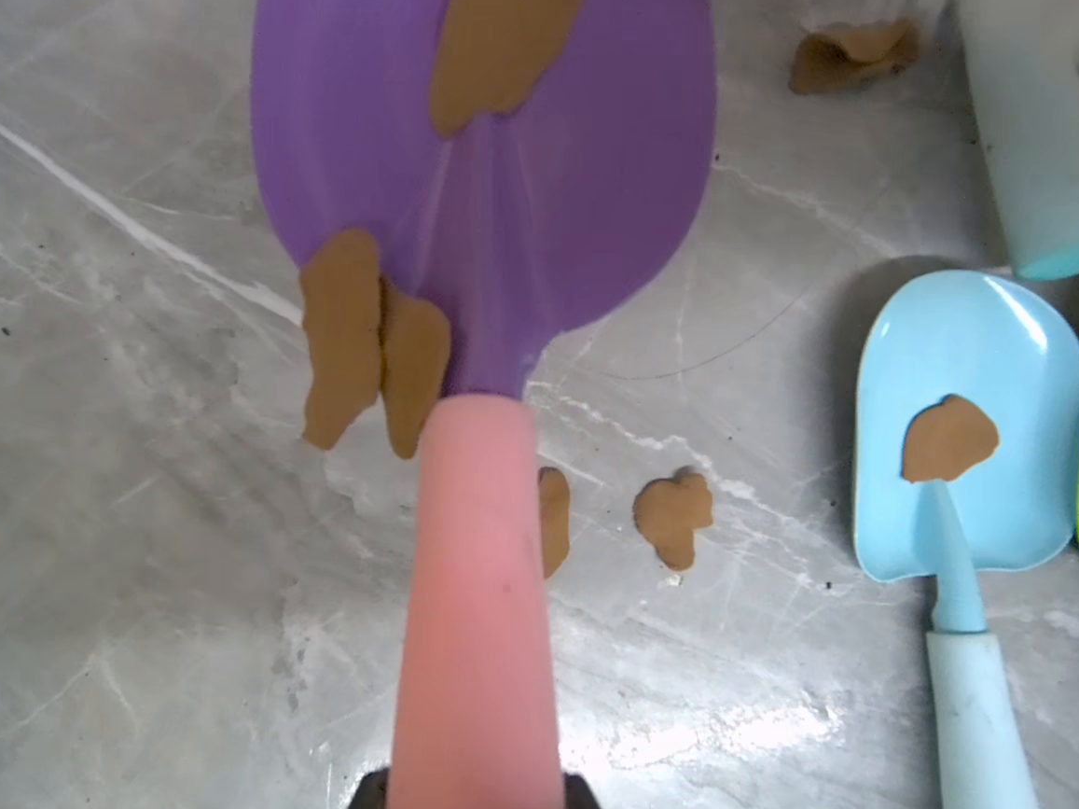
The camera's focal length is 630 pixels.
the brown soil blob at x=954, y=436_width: 3 cm
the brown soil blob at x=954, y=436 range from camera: 19 cm
